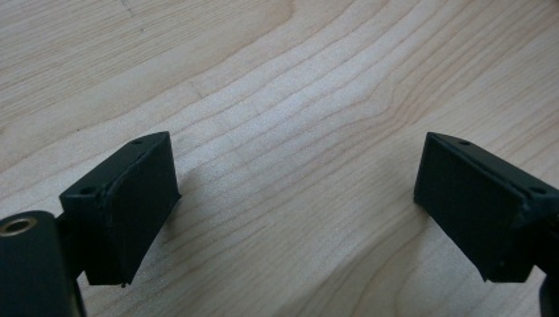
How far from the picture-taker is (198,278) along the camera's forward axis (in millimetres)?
93

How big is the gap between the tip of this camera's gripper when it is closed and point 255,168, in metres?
0.02

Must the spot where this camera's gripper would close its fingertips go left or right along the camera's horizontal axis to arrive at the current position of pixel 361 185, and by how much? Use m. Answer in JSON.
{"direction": "right", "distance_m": 0.026}

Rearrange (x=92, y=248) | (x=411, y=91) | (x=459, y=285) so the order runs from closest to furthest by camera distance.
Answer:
(x=92, y=248) < (x=459, y=285) < (x=411, y=91)

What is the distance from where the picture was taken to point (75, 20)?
134mm

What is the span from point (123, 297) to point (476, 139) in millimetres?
143

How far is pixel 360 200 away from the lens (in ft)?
0.34

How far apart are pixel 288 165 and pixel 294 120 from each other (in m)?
0.02

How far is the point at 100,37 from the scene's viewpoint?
0.13m

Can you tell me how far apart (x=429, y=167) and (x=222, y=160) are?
0.07m

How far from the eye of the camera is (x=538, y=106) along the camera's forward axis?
123 millimetres

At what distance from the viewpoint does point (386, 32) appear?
0.451 feet

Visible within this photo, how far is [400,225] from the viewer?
102 mm

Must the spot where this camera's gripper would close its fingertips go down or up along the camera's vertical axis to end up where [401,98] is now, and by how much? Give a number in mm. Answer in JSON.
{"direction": "up", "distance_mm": 21}

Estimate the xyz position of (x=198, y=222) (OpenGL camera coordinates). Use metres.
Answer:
(-0.029, -0.022, -0.100)

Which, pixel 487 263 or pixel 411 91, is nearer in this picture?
pixel 487 263

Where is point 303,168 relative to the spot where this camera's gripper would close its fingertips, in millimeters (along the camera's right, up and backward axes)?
(5, -8, -2)

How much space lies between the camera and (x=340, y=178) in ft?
0.35

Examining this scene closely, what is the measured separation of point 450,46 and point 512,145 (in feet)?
0.18

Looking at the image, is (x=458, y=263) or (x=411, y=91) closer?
(x=458, y=263)

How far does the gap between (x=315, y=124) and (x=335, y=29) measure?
0.05 m

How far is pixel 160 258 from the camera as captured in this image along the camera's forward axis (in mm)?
96

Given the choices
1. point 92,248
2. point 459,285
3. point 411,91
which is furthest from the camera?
point 411,91

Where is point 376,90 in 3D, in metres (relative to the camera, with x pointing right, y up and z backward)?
(0.042, 0.030, -0.124)

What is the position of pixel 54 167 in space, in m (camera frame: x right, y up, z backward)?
(-0.084, -0.003, -0.106)

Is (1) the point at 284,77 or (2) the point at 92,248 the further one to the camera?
(1) the point at 284,77

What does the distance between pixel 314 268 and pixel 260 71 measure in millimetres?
83
